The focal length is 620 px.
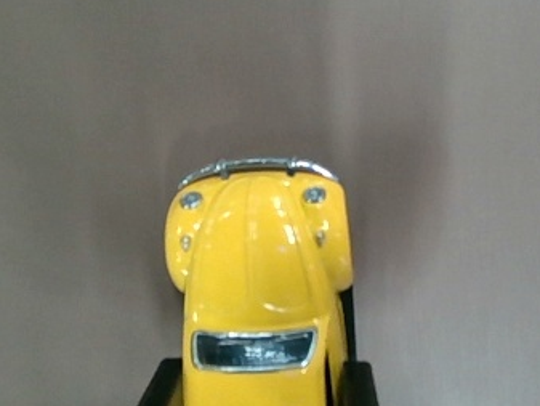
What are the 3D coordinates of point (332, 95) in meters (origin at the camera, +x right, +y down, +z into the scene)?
(0.016, -0.028, 0.158)

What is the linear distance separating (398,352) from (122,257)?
0.262 ft

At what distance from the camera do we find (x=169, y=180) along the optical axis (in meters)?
0.17

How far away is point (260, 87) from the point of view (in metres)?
0.16

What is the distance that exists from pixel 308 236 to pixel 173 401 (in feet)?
0.16

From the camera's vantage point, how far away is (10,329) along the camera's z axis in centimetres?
18.0

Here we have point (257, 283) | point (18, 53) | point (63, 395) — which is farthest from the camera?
point (63, 395)

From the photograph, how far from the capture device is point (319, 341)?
0.14 meters

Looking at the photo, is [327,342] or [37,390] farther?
[37,390]

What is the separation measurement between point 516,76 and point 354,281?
0.224ft

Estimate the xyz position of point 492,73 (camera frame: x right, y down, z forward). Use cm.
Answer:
(5.7, -3.3, 15.3)

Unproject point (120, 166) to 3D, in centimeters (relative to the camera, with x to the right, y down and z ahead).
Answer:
(-3.9, -1.0, 16.7)

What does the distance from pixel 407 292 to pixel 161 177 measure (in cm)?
7.3

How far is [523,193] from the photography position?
159 millimetres

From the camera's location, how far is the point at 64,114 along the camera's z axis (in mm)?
165

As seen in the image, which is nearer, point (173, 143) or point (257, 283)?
point (257, 283)

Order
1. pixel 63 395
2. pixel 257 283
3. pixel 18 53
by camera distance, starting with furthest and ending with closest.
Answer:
pixel 63 395 → pixel 18 53 → pixel 257 283

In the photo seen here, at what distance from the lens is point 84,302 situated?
17.7 centimetres

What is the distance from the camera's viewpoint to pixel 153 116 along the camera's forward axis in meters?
0.16

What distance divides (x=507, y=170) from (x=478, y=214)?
0.01m

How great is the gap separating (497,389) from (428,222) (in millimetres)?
52

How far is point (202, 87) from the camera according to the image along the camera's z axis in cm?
16.0
